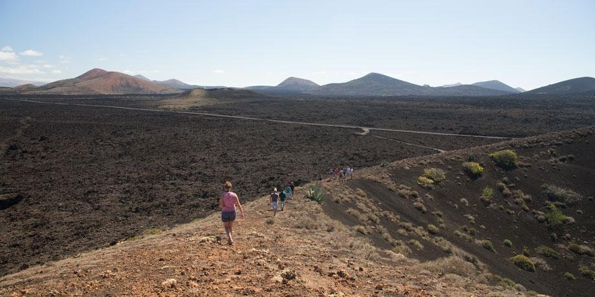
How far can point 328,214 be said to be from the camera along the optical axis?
15961 mm

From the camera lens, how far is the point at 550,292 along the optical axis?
15.4m

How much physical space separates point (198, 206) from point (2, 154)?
28.3 m

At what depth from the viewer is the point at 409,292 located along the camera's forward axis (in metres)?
8.68

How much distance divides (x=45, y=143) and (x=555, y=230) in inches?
2119

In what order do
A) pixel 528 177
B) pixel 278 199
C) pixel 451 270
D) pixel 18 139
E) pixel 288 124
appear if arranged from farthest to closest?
pixel 288 124 → pixel 18 139 → pixel 528 177 → pixel 278 199 → pixel 451 270

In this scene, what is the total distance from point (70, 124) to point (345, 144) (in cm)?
4674

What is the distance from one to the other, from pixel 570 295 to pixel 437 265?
9.95m

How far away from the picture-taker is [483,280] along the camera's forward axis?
11273 mm

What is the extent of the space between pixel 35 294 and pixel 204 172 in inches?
1026

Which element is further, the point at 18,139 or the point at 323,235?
the point at 18,139

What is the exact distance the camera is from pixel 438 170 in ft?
91.0

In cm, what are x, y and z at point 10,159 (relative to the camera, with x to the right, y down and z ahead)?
(-2961, 117, 3394)

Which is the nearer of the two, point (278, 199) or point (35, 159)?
point (278, 199)

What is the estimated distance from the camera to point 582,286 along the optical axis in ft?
54.8

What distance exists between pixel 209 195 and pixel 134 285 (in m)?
19.3

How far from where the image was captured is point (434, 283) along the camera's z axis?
9.66m

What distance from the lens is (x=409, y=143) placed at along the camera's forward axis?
177 feet

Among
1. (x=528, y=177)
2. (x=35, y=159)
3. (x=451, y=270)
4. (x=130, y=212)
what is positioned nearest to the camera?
(x=451, y=270)

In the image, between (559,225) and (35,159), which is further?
(35,159)

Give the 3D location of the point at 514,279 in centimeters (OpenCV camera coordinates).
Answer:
(1012, 614, 1534)

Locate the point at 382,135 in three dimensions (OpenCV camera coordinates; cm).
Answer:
(1579, -246, 6106)

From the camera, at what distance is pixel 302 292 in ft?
24.4
